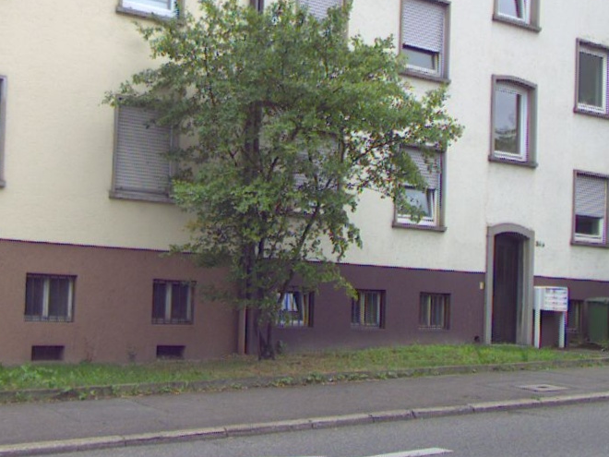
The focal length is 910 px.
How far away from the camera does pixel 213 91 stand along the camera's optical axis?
519 inches

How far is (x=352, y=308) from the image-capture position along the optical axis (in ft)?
61.3

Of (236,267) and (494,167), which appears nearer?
(236,267)

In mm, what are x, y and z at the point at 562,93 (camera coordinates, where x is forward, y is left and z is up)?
(22080, -5704, 2901)

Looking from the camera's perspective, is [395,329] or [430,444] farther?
[395,329]

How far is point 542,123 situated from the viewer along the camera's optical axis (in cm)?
2153

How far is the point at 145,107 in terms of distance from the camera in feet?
49.2

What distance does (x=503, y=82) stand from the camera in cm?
2107

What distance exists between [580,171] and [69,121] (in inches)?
516

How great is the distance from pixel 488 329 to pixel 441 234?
2.75m

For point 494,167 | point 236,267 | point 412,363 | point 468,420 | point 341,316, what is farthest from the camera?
point 494,167

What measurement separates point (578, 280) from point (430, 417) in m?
12.8

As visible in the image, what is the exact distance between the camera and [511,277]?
69.1 feet

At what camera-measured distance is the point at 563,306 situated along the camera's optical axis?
884 inches

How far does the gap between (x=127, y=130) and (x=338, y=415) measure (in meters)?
6.62

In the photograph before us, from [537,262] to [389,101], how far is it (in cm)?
776

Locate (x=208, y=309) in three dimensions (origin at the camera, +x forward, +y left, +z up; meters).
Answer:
(15.65, 1.68, -1.34)

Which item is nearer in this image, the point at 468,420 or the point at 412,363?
the point at 468,420

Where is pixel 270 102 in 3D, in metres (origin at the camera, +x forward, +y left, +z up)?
(14.28, 0.55, 1.86)

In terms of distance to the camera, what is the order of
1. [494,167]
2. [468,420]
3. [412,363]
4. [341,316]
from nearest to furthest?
1. [468,420]
2. [412,363]
3. [341,316]
4. [494,167]

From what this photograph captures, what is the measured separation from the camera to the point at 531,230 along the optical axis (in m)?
21.3

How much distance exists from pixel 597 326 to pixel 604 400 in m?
9.59

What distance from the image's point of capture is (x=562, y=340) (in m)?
20.8
